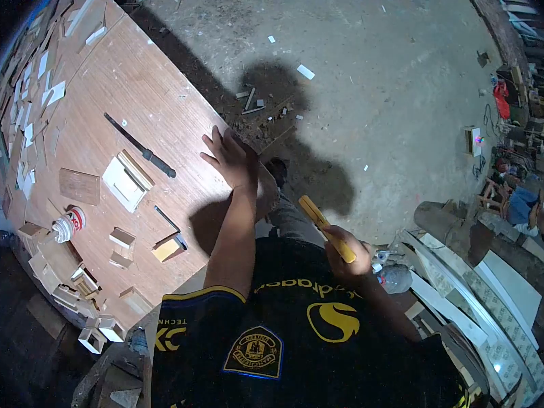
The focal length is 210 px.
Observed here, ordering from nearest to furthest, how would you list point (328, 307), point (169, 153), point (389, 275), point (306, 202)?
1. point (328, 307)
2. point (306, 202)
3. point (169, 153)
4. point (389, 275)

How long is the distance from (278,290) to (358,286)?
0.480 feet

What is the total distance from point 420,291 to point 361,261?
1983 mm

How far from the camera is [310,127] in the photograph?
125.2 cm

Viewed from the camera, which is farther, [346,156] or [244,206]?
[346,156]

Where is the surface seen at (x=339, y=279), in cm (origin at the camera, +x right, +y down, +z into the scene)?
(11.8, 13.4, 34.0)

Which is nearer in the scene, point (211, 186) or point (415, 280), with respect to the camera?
point (211, 186)

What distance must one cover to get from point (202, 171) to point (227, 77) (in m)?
0.885

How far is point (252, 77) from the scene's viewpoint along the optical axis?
3.559ft

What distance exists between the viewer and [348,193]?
1435mm

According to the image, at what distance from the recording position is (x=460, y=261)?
4.293 feet

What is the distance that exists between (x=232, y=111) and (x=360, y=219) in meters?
1.199

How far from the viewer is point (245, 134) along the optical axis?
120.6 centimetres

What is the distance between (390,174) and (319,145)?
25.38 inches

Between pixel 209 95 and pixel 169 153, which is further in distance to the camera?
pixel 209 95

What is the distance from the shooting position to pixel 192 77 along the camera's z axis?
1065mm

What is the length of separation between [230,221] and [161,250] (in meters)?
0.298

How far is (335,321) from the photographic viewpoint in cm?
25.0

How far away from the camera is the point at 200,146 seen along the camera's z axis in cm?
49.3

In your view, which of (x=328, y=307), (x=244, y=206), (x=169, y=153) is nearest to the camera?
(x=328, y=307)

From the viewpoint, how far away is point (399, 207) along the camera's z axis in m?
1.567

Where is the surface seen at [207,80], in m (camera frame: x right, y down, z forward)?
(-0.406, -0.754, 1.079)

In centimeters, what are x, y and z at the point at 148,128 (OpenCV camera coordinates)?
(-32.7, -20.1, 45.6)
